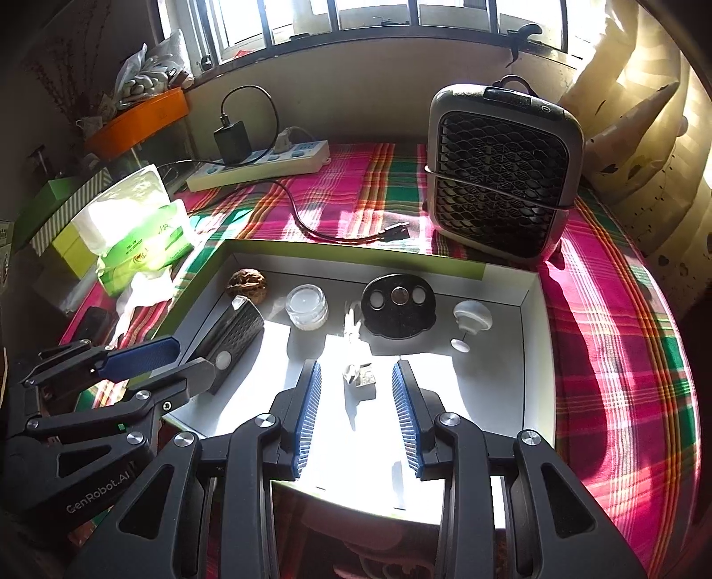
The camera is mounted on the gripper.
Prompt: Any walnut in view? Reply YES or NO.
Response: YES.

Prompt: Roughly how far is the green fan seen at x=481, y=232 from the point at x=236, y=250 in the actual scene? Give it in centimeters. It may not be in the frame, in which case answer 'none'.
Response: none

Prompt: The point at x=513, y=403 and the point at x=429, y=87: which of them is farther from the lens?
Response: The point at x=429, y=87.

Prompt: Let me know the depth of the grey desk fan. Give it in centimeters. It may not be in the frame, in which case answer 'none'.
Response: 14.8 cm.

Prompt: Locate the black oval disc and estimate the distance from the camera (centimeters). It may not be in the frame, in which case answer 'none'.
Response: x=398, y=305, 16.5 cm

